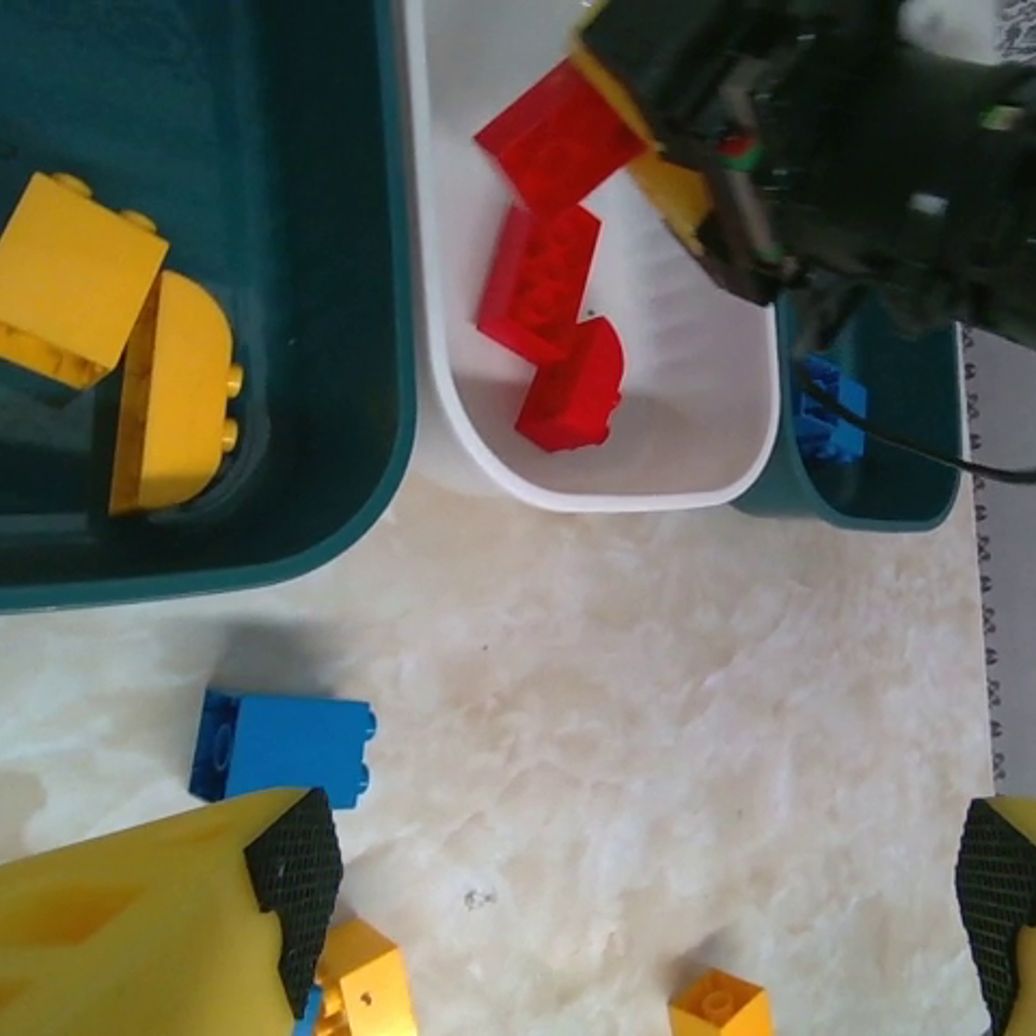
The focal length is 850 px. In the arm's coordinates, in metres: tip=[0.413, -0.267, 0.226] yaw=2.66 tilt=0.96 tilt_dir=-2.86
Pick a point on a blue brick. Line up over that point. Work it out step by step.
Blue brick: at (260, 743)
Spot straight below the gripper: (115, 720)
Offset right in the image ≈ 0.029 m
Offset up in the image ≈ -0.005 m
Image right, in the arm's axes = (cos(yaw), sin(yaw)) = (cos(2.66), sin(2.66)) = (-0.886, 0.463)
Image up, in the arm's axes = (-sin(yaw), cos(yaw)) = (-0.463, -0.886)
Move = offset right × image right + offset up × image up = 0.029 × (-0.886, 0.463) + (-0.005) × (-0.463, -0.886) = (-0.023, 0.018) m
Goal = tip + move = (0.413, -0.267) + (-0.023, 0.018) = (0.390, -0.249) m
Distance to move = √((-0.023)² + 0.018²) = 0.029 m
Lined up to begin with (within 0.02 m)? 0.029 ≥ 0.02, so no
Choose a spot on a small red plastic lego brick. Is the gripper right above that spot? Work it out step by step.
Small red plastic lego brick: at (562, 139)
Spot straight below the gripper: (115, 720)
Offset right in the image ≈ 0.079 m
Offset up in the image ≈ 0.172 m
Image right, in the arm's axes = (cos(yaw), sin(yaw)) = (cos(2.66), sin(2.66)) = (-0.886, 0.463)
Image up, in the arm's axes = (-sin(yaw), cos(yaw)) = (-0.463, -0.886)
Move = offset right × image right + offset up × image up = 0.079 × (-0.886, 0.463) + 0.172 × (-0.463, -0.886) = (-0.150, -0.116) m
Goal = tip + move = (0.413, -0.267) + (-0.150, -0.116) = (0.263, -0.383) m
Distance to move = √((-0.150)² + (-0.116)²) = 0.190 m
Lined up (within 0.02 m)? 0.190 ≥ 0.02, so no
